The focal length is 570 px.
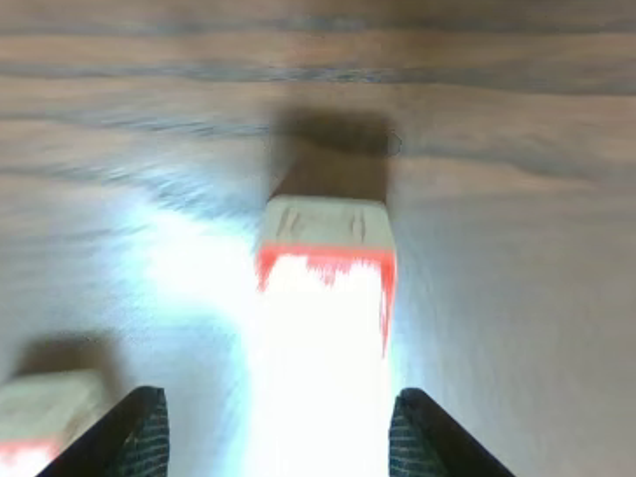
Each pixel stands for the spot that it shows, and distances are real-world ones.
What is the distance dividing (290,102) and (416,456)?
0.085 metres

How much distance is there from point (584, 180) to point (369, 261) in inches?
2.43

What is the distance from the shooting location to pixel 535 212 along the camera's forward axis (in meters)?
0.145

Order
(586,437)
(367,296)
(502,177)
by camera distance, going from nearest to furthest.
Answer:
(367,296) < (502,177) < (586,437)

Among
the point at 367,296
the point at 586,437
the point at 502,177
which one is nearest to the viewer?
the point at 367,296

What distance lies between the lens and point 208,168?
0.142m

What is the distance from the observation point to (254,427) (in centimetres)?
17.5

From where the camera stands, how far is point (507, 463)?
17.8cm

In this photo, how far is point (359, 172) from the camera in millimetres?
141

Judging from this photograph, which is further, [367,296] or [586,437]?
[586,437]

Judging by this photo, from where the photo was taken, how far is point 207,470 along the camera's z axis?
0.183 m

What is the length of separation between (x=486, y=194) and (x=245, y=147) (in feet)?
0.199

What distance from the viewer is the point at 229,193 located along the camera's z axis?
144 mm

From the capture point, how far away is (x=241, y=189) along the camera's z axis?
0.144 m

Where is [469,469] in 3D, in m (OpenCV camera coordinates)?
(0.017, 0.027, 0.069)

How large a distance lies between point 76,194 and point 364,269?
8.0cm

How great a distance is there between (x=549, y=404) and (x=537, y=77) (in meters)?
0.093

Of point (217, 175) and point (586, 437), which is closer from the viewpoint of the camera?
point (217, 175)

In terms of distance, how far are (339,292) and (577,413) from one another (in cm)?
9.3

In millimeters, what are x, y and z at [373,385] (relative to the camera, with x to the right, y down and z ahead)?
(15, 42, 167)

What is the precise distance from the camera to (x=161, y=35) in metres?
0.129

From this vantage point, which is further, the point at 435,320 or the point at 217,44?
the point at 435,320

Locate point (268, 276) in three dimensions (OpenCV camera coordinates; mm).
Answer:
(-11, 8, 120)
